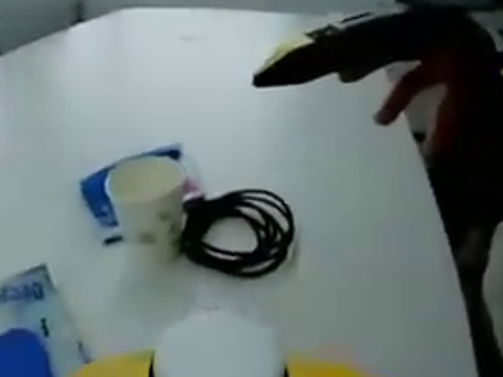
### Would a person facing the camera need to reach to their left to get the white paper cup seen at [147, 185]?
no

### If a hook dragged the white paper cup seen at [147, 185] horizontally until it reached the nearer side edge of the picture, would it move left or right?
left

### Is `depth(the bottle seen at [219, 360]) - depth(the white paper cup seen at [147, 185])` negative or positive?
negative

### In a depth map coloured red for near and blue for far, would the bottle seen at [219, 360] be bluer than the white paper cup seen at [147, 185]?
no

